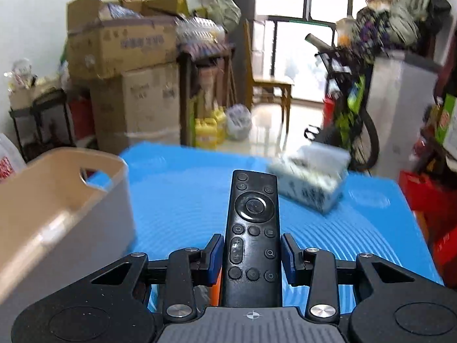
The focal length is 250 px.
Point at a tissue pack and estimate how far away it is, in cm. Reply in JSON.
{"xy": [311, 180], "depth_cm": 40.2}
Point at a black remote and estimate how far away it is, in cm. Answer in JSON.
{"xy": [252, 235], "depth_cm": 13.1}
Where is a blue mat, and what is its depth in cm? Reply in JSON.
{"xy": [188, 189], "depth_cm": 44.8}
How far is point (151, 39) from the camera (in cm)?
84.9
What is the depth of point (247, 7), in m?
1.764
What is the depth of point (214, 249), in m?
0.107
